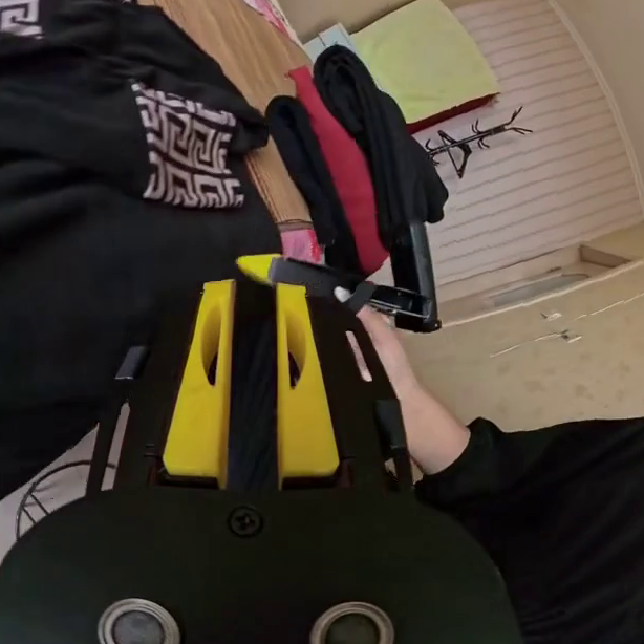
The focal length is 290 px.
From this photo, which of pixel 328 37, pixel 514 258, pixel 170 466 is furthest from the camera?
pixel 514 258

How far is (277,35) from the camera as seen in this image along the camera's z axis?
96.1 cm

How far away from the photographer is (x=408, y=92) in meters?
2.172

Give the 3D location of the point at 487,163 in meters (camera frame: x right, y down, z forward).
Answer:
(1.705, -1.482, 2.478)

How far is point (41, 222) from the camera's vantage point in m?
0.143

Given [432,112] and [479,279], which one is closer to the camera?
[432,112]

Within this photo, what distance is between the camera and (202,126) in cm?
28.9

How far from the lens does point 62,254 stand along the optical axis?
0.165 meters

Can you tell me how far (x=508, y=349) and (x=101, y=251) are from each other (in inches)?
74.61

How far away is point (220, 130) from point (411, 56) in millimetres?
2911

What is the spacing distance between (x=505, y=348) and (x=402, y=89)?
2.304 metres

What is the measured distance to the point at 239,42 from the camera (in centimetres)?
58.5

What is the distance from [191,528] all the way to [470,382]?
1.642m

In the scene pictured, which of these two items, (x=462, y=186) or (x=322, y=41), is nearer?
(x=322, y=41)

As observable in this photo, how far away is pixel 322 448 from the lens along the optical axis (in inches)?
2.81

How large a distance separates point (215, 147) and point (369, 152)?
0.422 metres

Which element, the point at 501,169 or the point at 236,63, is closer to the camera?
the point at 236,63

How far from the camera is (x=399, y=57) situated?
203.6 cm

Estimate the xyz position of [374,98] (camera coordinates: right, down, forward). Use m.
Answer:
(0.149, -0.512, 0.573)

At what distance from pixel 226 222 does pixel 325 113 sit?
41.6cm

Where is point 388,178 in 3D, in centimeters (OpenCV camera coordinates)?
(16.5, -32.4, 63.8)

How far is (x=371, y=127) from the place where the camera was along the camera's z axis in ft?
1.878

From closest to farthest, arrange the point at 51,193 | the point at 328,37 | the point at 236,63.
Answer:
the point at 51,193, the point at 236,63, the point at 328,37
